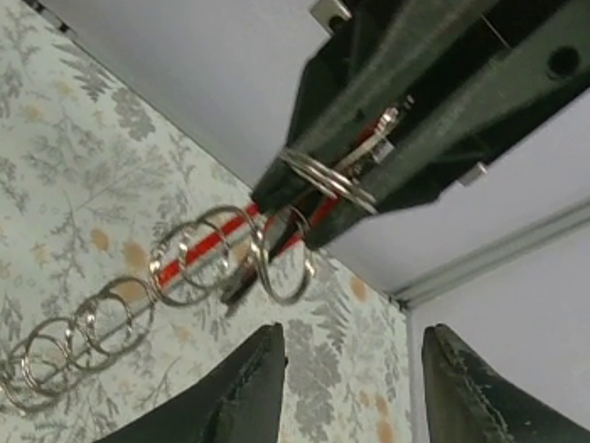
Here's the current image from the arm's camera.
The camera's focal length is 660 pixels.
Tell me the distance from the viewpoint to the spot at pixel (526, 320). 90.4 centimetres
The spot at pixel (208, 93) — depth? 84.9 centimetres
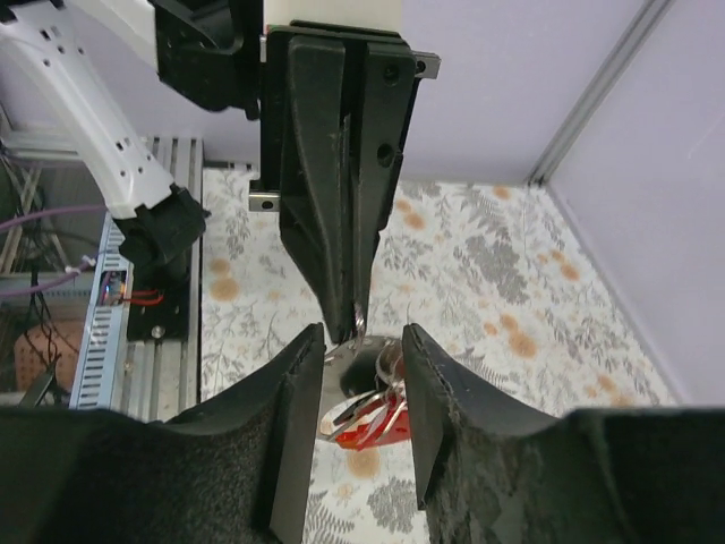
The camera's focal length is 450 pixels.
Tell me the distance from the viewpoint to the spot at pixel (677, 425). 3.3 centimetres
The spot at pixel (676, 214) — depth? 71.6 centimetres
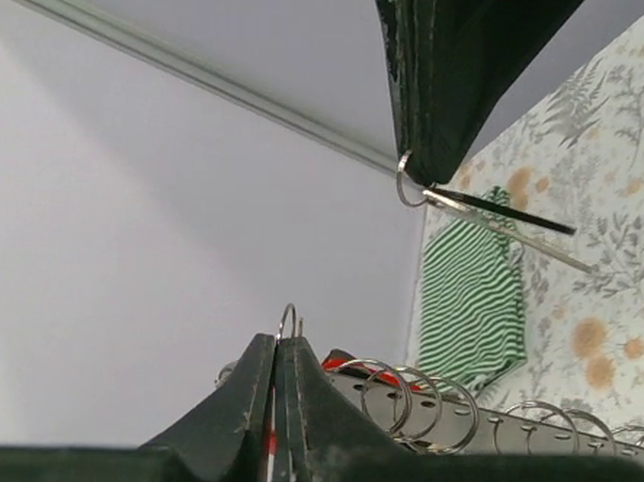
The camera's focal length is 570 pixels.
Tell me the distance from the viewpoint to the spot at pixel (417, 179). 15.9 centimetres
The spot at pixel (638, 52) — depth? 65.6 centimetres
